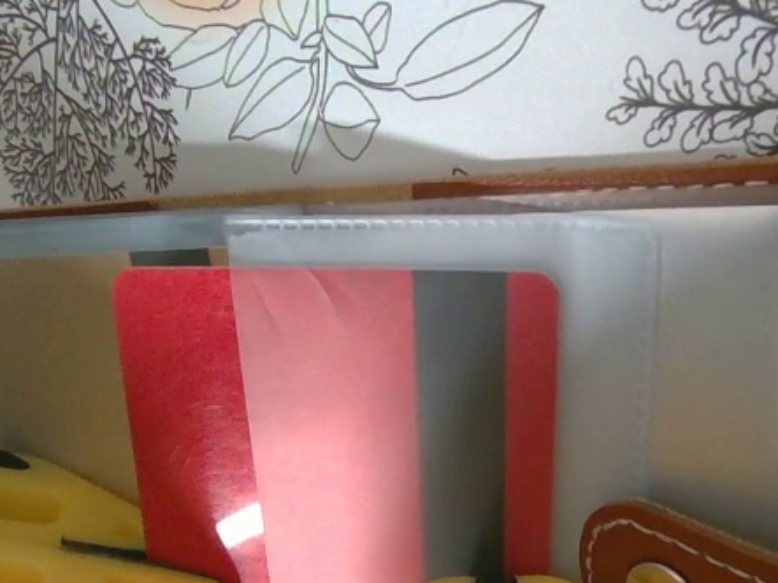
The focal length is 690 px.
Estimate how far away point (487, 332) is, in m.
0.08
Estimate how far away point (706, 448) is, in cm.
7.7
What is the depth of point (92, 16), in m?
0.11
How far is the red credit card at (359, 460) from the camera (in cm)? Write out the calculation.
Actual size ≈ 5.6 cm
Opposite edges: (136, 460), (552, 460)
Size in the image = 552 − 136 = 416 px
Distance = focal length × actual size ÷ size in the image = 690 × 5.6 ÷ 416 = 9.3 cm
